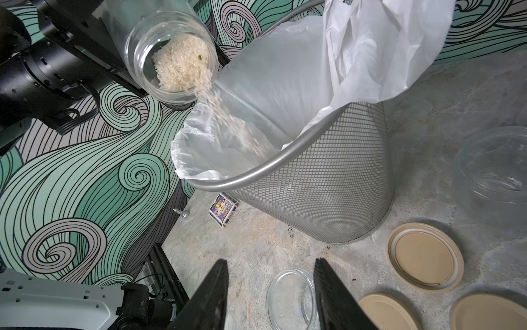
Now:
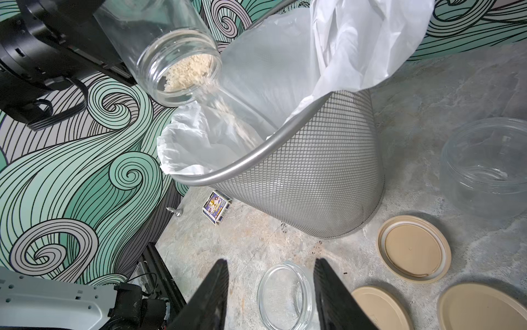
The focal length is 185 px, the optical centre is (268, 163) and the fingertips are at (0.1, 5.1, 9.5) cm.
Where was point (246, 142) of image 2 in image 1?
[256, 147]
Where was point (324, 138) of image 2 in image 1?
[339, 146]
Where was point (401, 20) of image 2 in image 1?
[419, 32]
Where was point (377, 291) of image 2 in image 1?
[387, 299]
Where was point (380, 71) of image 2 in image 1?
[399, 83]
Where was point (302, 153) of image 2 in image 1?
[317, 161]
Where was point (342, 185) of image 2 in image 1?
[354, 192]
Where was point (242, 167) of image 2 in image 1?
[259, 174]
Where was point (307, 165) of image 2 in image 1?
[321, 172]
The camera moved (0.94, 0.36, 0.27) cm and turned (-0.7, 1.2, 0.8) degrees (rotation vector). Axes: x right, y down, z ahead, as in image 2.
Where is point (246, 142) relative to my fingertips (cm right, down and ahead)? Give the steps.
In image 1: (256, 147)
Lens distortion: small
With the camera's turn undone = (256, 147) rotated by (0.7, -1.2, -0.8) degrees = (252, 145)
Parallax in x = 252 - 246 = 6 px, too small to triangulate
Depth ~ 32.5 cm
Right of the camera ~ -3.8 cm
Down from the camera ~ -3.4 cm
From the fingertips = (right, down, depth) - fingertips = (-3.8, -3.4, 32.5) - (0.1, 5.1, 9.5) = (-3.9, -8.5, 23.0) cm
Would closing now pinch that exact spot? no
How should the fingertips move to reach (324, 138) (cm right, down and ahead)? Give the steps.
In image 1: (339, 146)
Lens distortion: small
With the camera's turn undone = (339, 146) rotated by (0.7, -1.2, -0.8) degrees = (334, 143)
Parallax in x = 334 - 324 = 10 px
Pixels from centre = 334 - 268 = 66 px
Depth = (focal length * move right - pixels from centre * move ahead) / parallax = (185 * 0.94 - 66 * 0.27) / 10 = (173.9 - 17.82) / 10 = 156.08 / 10 = 15.6 cm
Right of the camera = (x - centre x) * depth / focal length = (324 - 268) * 15.6 / 185 = 4.7 cm
Down from the camera = (y - centre y) * depth / focal length = (138 - 163) * 15.6 / 185 = -2.1 cm
From the fingertips = (right, down, depth) - fingertips = (4.7, -2.1, 15.6) - (0.1, 5.1, 9.5) = (4.6, -7.2, 6.1) cm
Would closing now pinch that exact spot? no
